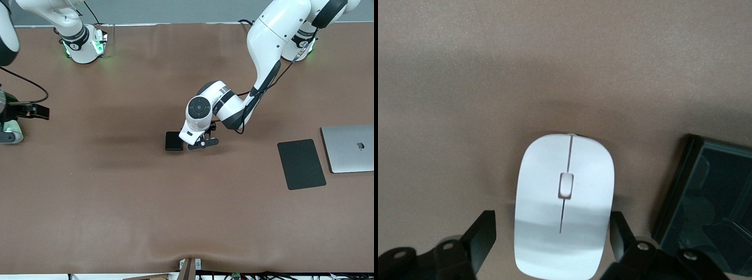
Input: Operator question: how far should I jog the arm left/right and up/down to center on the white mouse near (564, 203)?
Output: right by 0.01 meters; up by 0.03 meters
